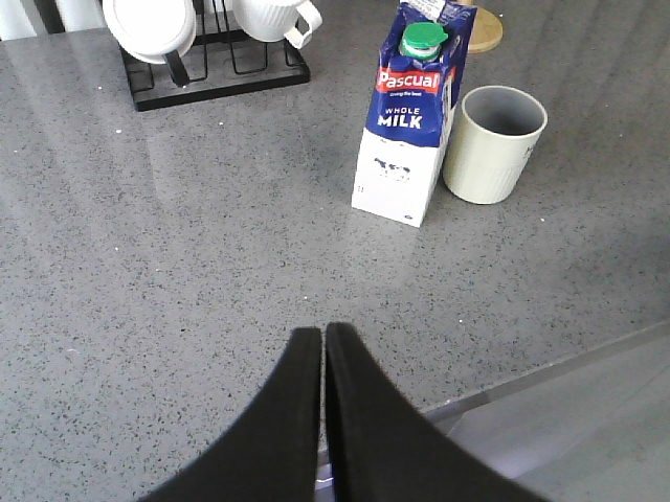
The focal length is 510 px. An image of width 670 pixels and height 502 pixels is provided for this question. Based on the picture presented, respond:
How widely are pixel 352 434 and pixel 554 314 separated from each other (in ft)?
1.443

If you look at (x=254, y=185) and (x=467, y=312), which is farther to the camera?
(x=254, y=185)

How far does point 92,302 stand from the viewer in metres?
0.457

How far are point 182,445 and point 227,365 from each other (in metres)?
0.068

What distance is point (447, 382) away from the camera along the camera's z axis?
0.423 m

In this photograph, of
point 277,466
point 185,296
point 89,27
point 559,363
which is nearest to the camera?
point 277,466

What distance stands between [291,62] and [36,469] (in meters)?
0.543

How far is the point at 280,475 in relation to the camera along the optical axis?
0.209 feet

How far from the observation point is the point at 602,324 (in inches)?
18.02

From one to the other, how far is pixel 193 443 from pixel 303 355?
0.333m

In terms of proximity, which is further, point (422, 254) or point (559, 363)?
point (422, 254)

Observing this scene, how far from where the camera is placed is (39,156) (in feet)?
1.873

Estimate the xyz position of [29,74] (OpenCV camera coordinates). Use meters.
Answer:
(-0.393, -0.197, 0.665)

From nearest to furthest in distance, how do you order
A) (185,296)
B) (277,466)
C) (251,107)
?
1. (277,466)
2. (185,296)
3. (251,107)

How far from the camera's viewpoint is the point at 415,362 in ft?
1.422

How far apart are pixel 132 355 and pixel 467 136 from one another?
36.3 centimetres

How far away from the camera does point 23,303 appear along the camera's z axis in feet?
1.484

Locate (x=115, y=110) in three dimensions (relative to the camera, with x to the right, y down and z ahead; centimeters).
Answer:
(-26.8, -14.3, 63.0)

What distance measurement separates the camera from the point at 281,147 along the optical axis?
0.603m

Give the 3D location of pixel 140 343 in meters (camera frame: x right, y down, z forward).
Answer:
(-0.164, 0.097, 0.434)

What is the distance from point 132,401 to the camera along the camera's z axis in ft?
1.321

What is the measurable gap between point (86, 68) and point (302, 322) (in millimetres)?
476

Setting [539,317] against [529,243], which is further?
[529,243]
